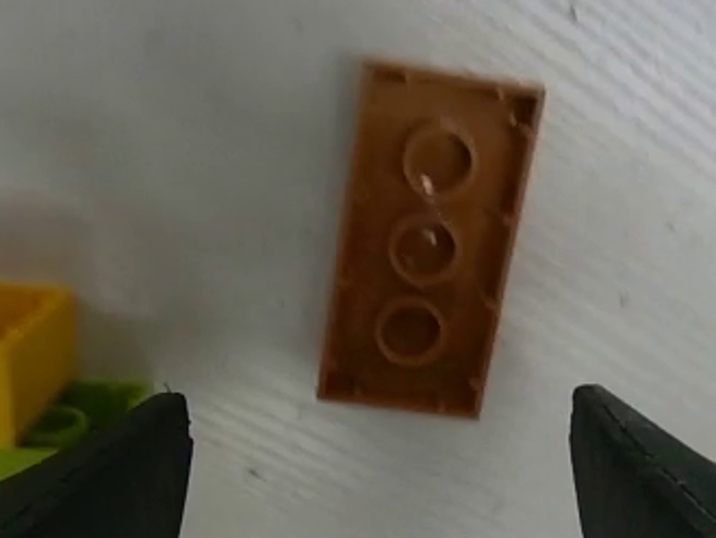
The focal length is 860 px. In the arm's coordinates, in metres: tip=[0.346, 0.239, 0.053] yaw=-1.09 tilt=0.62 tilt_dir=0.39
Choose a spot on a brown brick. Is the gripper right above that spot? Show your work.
Brown brick: pixel (428, 235)
Where the gripper would land: (376, 361)
Error right in the picture ≈ 0.010 m
Error up in the picture ≈ 0.026 m
Picture right, in the arm's axes = (cos(yaw), sin(yaw)) = (cos(-1.09), sin(-1.09)) = (0.462, -0.887)
Picture up, in the arm's axes = (-sin(yaw), cos(yaw)) = (0.887, 0.462)
Move = error right × picture right + error up × picture up = 0.010 × (0.462, -0.887) + 0.026 × (0.887, 0.462) = (0.028, 0.003) m
Goal = tip + move = (0.346, 0.239) + (0.028, 0.003) = (0.374, 0.242) m
Distance to move = √(0.028² + 0.003²) = 0.028 m
Lined up (within 0.02 m)? 0.028 ≥ 0.02, so no
